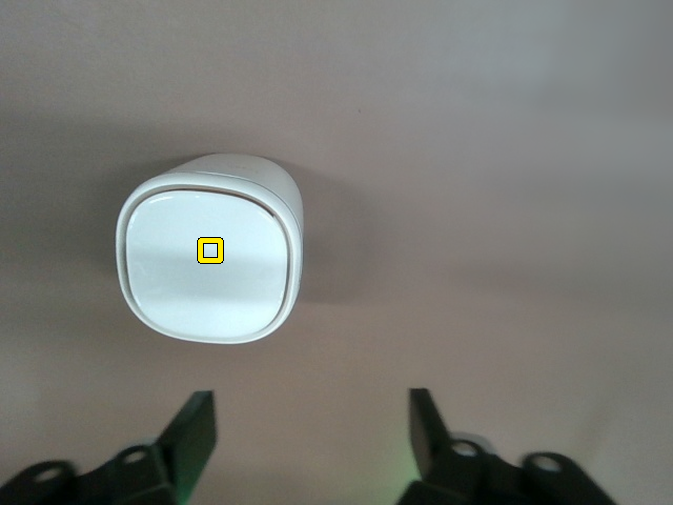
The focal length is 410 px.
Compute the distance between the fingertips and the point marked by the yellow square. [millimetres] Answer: 162 mm.
